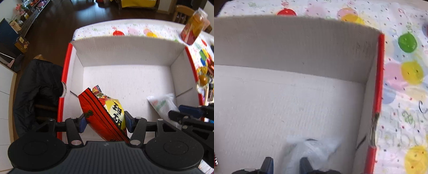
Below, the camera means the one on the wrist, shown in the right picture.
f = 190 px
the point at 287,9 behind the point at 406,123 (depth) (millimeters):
124
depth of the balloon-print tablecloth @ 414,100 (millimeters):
277
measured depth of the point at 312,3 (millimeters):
390
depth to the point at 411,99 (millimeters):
278
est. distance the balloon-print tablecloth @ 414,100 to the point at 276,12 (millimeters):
307
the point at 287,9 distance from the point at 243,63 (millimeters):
159
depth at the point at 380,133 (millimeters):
254
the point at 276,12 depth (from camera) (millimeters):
381
